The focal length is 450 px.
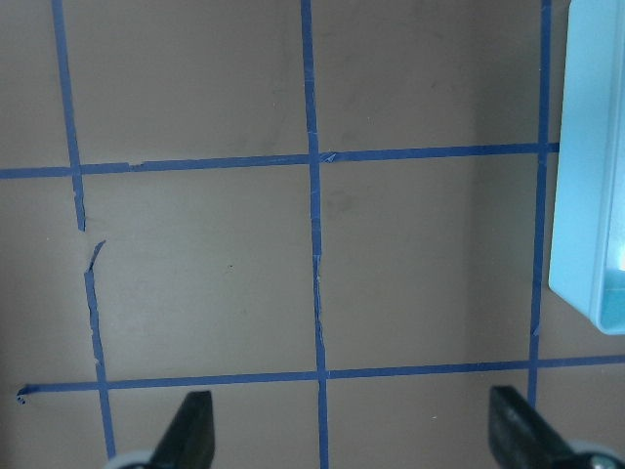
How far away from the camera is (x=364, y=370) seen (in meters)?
0.509

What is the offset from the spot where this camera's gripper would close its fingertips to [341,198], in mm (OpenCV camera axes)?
(13, -94, 316)

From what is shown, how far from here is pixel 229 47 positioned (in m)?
0.448

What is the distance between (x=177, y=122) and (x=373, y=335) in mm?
309

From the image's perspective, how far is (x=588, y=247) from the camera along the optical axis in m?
0.413

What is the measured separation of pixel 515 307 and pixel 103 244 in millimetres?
453

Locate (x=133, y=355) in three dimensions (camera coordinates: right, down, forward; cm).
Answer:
(-20.6, 13.8, 50.2)

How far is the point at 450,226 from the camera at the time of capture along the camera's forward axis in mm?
483

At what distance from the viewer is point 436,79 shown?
1.498ft

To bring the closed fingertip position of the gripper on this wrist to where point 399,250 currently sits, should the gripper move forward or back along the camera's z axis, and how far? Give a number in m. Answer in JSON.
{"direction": "forward", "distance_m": 0.327}

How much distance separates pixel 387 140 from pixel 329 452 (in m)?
0.362

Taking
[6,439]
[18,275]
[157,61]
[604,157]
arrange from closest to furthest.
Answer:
[604,157], [157,61], [18,275], [6,439]

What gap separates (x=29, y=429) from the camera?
51.5 cm

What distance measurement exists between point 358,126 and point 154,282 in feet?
0.898

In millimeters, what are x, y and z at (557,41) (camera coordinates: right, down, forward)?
(240, -191, 452)

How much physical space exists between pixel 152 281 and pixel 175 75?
21.6cm

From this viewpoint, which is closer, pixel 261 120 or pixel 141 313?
pixel 261 120

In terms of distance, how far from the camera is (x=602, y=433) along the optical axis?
0.528 m

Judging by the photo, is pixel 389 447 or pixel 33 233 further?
pixel 389 447

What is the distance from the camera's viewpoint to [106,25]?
0.443 meters

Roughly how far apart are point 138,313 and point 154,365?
0.208ft

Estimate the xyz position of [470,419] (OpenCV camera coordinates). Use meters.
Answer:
(0.176, 0.218, 0.522)

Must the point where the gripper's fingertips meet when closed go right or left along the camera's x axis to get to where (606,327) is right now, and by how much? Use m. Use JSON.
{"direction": "right", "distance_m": 0.244}

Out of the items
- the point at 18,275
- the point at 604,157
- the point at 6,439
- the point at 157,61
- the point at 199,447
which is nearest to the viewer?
the point at 199,447

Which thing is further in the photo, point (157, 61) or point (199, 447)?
point (157, 61)

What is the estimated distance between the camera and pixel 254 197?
0.474 meters

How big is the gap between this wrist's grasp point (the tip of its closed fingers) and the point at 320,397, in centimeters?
37.7
